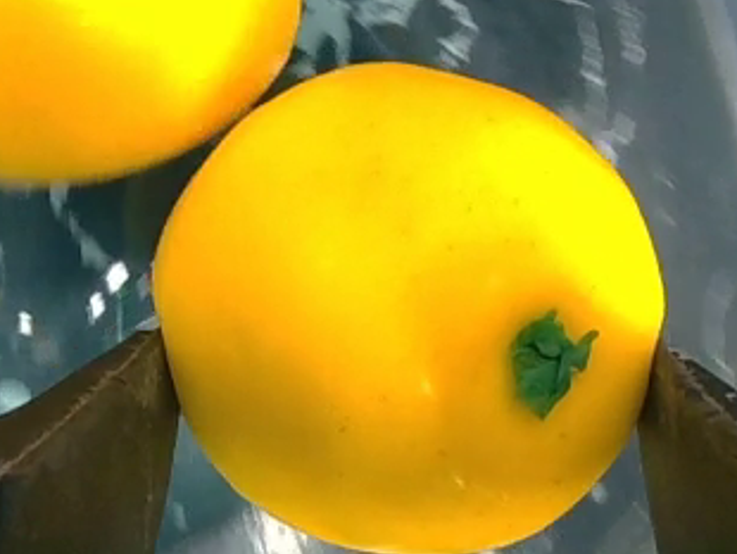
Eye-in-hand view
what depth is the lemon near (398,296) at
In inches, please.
Roughly 4.7 inches.
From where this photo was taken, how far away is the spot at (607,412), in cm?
Approximately 13.0 centimeters.
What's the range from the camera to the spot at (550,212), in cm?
That's 12.5 centimeters.
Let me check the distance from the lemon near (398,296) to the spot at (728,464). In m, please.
Around 0.044 meters.
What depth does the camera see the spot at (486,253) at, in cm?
12.1 centimeters from the camera.
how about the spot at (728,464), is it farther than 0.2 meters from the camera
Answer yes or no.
No
